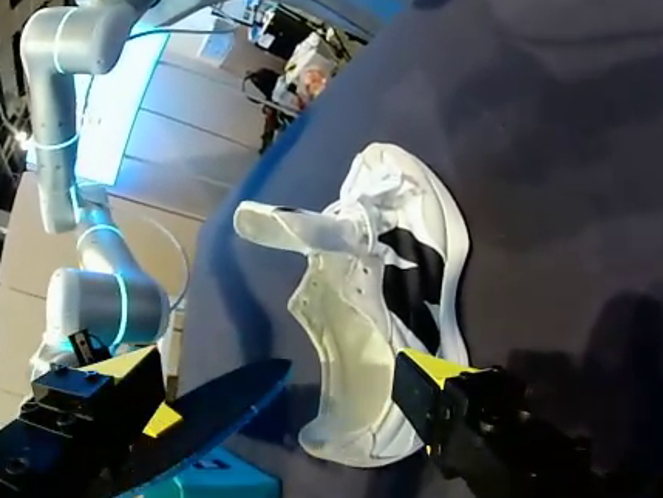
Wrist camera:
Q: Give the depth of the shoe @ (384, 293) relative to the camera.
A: The camera sees the shoe @ (384, 293) at a depth of 0.22 metres.
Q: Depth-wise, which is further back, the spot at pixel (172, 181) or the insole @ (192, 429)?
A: Depth comparison of the spot at pixel (172, 181) and the insole @ (192, 429): the farther is the spot at pixel (172, 181).
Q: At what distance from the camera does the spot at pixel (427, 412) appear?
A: The spot at pixel (427, 412) is at a depth of 0.08 metres.
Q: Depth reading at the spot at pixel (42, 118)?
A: From the lens, the spot at pixel (42, 118) is about 0.35 metres away.
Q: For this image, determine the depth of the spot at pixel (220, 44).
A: The z-distance from the camera to the spot at pixel (220, 44) is 2.44 metres.
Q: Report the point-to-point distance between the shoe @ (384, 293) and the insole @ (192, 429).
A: The distance of the shoe @ (384, 293) from the insole @ (192, 429) is about 0.14 metres.
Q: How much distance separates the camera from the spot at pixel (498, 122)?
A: Along the camera's viewing axis, the spot at pixel (498, 122) is 0.26 metres out.
